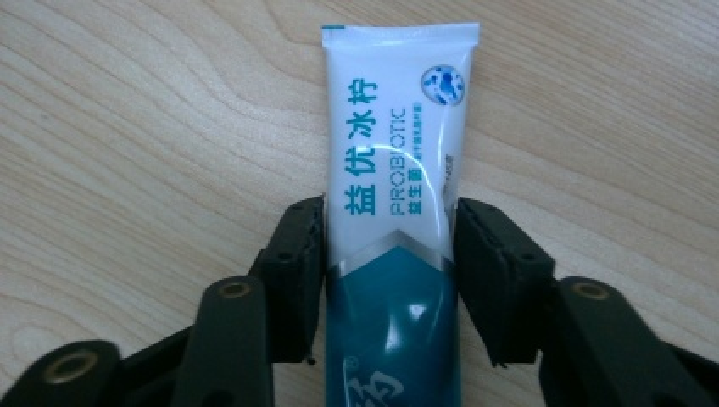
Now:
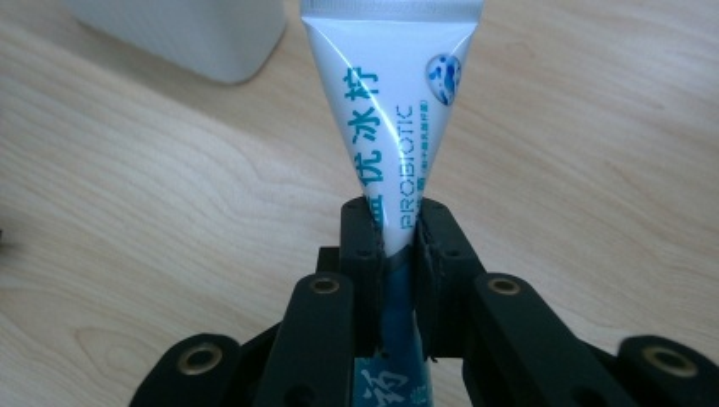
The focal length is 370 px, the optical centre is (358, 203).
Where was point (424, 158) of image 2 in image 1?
moved
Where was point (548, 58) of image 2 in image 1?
out of view
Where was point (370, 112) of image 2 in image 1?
moved
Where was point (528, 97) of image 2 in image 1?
out of view
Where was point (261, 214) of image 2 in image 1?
[287, 101]
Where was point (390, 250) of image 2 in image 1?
moved
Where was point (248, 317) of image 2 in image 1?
hidden
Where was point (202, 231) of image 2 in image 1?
[180, 128]
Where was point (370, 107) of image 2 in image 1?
moved
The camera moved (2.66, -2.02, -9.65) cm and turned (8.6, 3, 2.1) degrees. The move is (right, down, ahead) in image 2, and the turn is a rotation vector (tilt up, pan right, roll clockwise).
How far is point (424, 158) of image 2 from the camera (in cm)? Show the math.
In image 1: it moved, so can't triangulate
Depth ≈ 8.5 cm
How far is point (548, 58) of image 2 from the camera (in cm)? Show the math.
In image 1: out of view, so can't triangulate
Depth ≈ 25.4 cm
